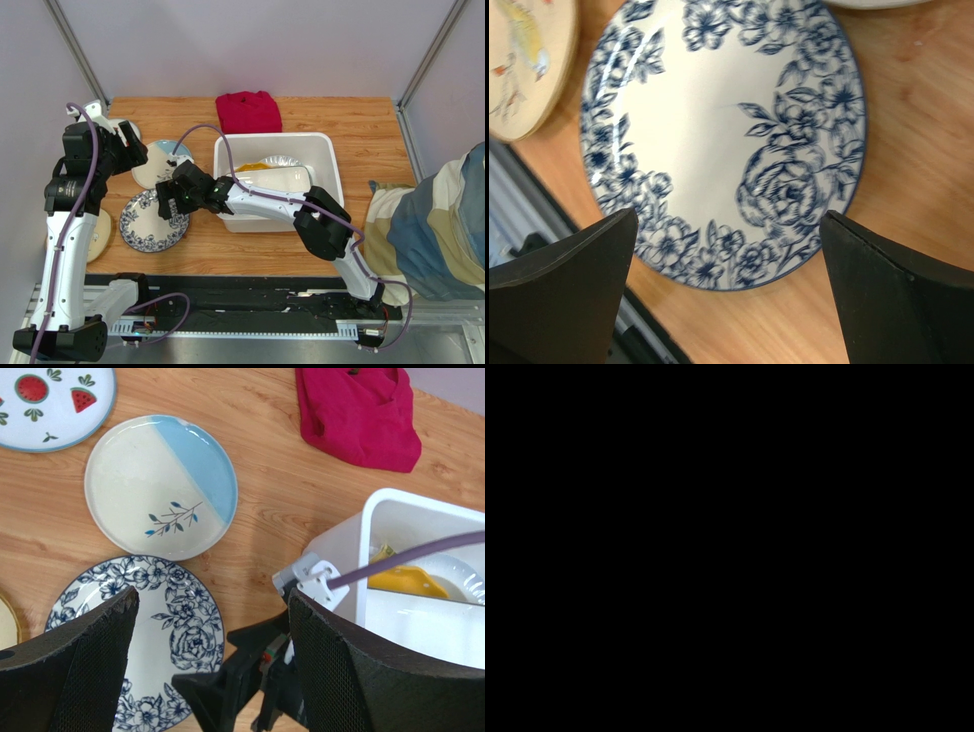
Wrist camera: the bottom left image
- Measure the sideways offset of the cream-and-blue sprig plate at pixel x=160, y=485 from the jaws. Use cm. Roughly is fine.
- left 7 centimetres
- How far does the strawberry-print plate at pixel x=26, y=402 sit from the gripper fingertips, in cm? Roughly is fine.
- 42 centimetres
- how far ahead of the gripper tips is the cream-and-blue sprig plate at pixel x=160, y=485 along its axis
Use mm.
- 280 millimetres
